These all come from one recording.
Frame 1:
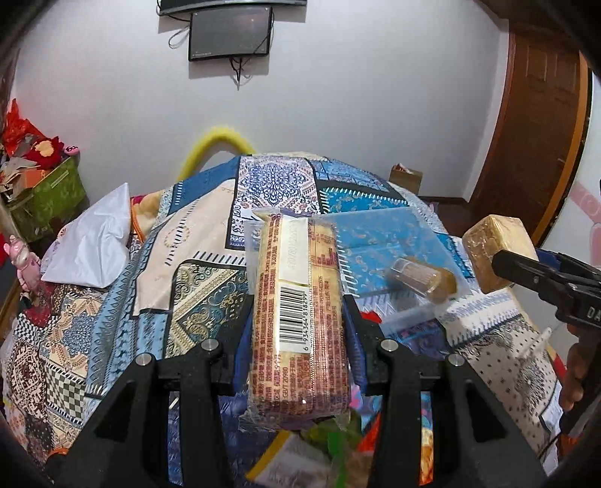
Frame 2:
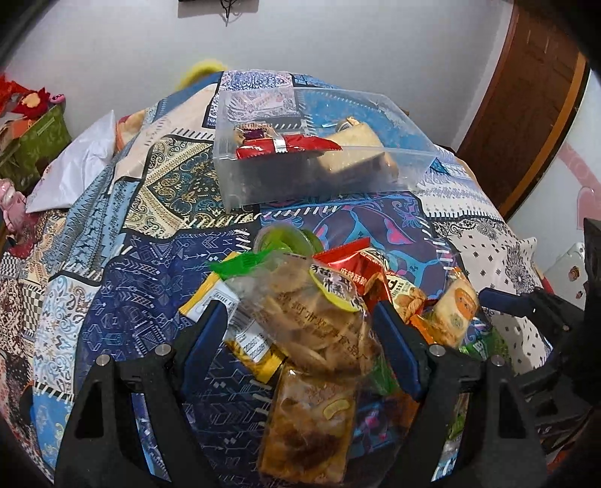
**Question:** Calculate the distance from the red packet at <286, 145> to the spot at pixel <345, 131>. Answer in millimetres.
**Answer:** 100 millimetres.

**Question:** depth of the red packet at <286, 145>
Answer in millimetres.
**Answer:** 186 millimetres.

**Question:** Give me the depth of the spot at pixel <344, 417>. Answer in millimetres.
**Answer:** 98 millimetres.

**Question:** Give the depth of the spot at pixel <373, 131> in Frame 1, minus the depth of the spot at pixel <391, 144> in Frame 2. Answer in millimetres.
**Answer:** 962 millimetres.

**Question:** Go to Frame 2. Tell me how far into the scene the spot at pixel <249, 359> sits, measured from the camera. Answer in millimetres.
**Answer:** 130 millimetres.

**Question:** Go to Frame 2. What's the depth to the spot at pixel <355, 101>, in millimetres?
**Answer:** 311 millimetres.

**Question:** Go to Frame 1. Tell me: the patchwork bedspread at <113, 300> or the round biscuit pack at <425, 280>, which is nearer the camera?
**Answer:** The round biscuit pack.

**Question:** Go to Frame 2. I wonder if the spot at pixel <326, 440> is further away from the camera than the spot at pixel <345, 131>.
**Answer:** No.

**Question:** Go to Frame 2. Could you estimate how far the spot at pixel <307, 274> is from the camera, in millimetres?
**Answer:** 111 millimetres.

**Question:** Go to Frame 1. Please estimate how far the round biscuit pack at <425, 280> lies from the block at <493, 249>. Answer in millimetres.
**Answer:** 105 millimetres.

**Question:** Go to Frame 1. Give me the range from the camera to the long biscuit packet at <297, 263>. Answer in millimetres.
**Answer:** 114 millimetres.

